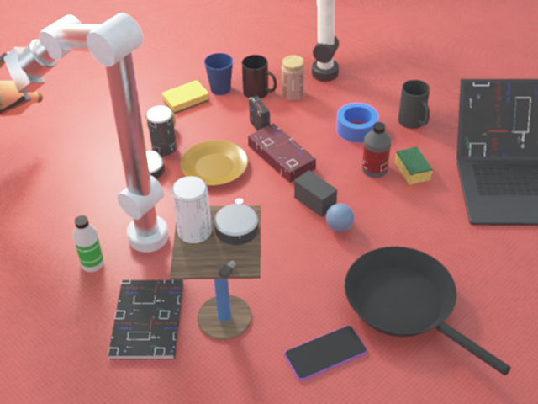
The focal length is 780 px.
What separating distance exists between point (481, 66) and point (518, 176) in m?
0.489

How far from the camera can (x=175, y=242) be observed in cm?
151.0

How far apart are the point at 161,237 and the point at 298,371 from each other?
0.467 metres

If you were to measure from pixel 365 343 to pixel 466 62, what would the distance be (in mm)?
1074

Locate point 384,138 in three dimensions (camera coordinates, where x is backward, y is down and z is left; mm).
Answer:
(-1922, -156, -284)

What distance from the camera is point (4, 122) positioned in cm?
217.9

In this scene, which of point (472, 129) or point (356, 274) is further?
point (472, 129)

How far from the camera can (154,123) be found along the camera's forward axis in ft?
6.505

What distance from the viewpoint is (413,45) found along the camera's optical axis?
2409 millimetres

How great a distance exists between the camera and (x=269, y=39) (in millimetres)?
2449

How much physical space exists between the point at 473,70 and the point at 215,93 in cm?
76.5

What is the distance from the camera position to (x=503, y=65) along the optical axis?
2329mm

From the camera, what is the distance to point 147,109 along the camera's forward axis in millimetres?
2208

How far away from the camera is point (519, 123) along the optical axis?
6.540 feet

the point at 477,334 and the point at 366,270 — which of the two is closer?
the point at 477,334

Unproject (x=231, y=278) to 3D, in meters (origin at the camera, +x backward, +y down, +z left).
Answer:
(-1.451, 0.141, 0.069)

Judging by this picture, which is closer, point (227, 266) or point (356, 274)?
point (227, 266)
